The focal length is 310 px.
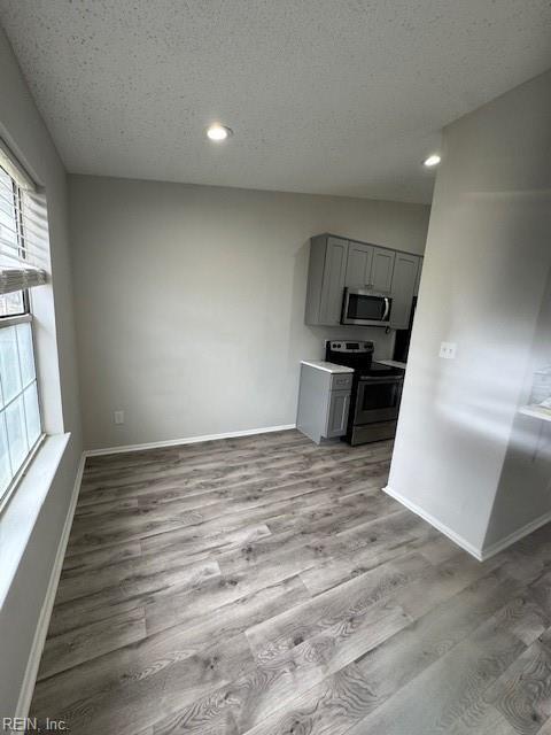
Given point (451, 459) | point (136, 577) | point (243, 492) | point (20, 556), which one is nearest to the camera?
point (20, 556)

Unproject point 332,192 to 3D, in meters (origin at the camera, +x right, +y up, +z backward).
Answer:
(0.59, 1.81, -3.15)

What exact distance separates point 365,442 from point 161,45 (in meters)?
3.45

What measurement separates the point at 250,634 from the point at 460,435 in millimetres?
1641

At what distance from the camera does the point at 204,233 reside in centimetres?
294

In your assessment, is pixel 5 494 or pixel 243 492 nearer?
pixel 5 494

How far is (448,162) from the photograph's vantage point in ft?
6.51

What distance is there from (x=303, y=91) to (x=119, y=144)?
130cm

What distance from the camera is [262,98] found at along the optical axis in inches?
64.2

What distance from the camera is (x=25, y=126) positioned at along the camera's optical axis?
4.72ft

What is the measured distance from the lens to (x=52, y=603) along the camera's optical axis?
1479 mm

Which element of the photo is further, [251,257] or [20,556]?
[251,257]

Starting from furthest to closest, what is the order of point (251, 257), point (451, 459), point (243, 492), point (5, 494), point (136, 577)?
point (251, 257)
point (243, 492)
point (451, 459)
point (136, 577)
point (5, 494)

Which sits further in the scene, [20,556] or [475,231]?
[475,231]

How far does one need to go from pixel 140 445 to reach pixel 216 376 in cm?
102

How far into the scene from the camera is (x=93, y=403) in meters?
2.85

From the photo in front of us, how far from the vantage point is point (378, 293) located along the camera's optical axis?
3482 mm

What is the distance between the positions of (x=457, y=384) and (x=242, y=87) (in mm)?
2094

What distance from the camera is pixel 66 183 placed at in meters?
2.43

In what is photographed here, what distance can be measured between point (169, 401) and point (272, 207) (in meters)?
2.27

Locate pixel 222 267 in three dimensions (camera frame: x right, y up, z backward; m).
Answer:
(-0.54, 1.01, -3.07)

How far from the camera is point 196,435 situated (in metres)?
3.33

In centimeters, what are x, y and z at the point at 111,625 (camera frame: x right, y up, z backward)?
(-76, -119, -142)
